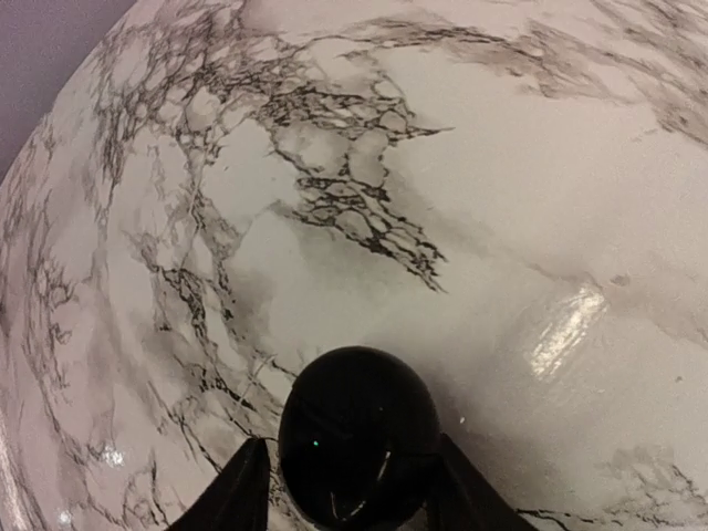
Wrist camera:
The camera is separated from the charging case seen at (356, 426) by 8 centimetres.
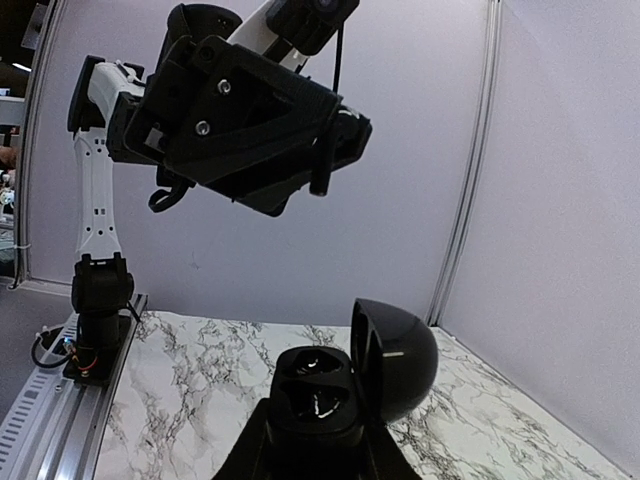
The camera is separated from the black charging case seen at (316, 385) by 8 centimetres.
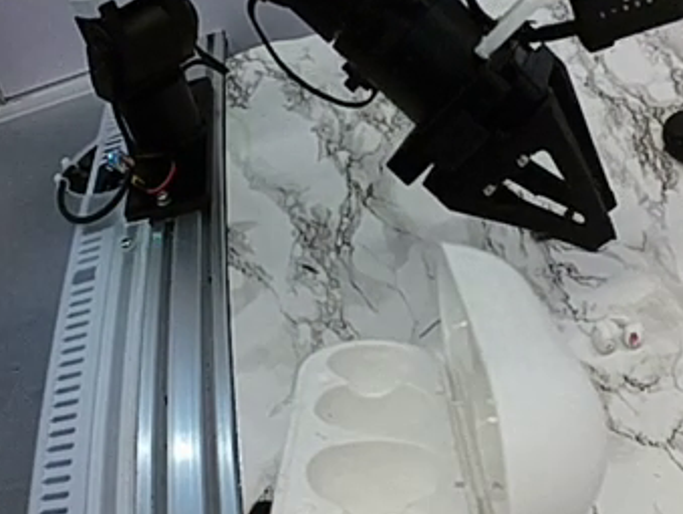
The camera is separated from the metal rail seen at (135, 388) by 41 centimetres.
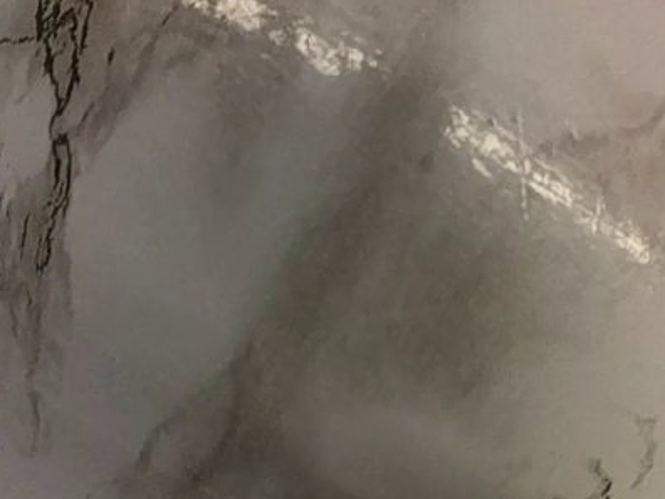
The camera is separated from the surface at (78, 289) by 8 centimetres.
